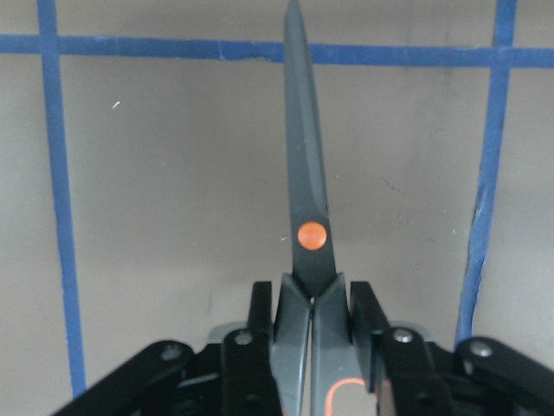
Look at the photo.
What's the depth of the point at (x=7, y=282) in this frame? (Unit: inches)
The camera is 9.6 in from the point at (x=7, y=282).
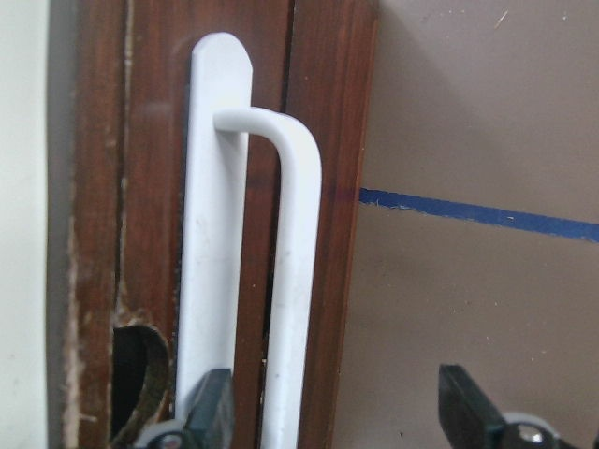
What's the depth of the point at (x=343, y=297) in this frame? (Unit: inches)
The camera is 11.1 in from the point at (x=343, y=297).
